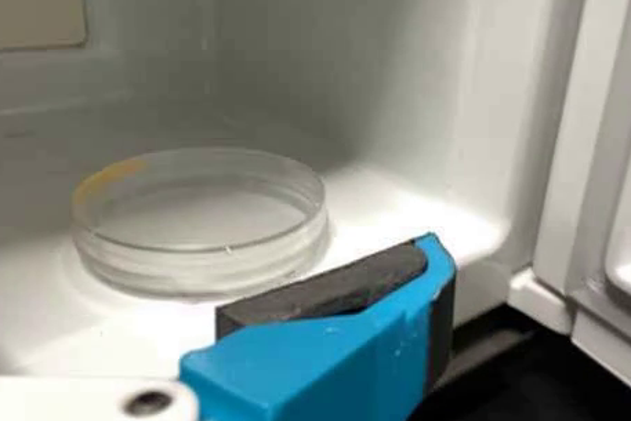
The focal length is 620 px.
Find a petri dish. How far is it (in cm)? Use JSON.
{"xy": [192, 222], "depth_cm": 26.1}
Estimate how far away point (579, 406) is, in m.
0.267
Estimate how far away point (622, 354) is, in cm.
22.6
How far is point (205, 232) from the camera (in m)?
0.254
